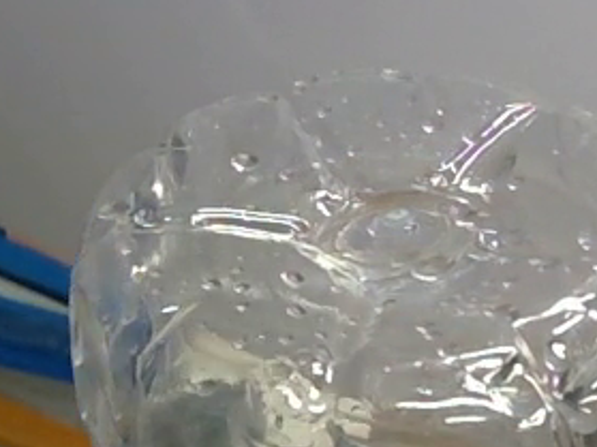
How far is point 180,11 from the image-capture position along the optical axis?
0.46m

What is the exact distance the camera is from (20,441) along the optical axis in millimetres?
407

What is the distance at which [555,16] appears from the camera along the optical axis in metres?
0.43

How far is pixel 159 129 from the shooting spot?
0.50 metres

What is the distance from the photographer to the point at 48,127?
51.1 centimetres

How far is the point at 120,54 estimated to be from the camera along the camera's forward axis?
0.48 meters

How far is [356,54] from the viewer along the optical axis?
0.46 m
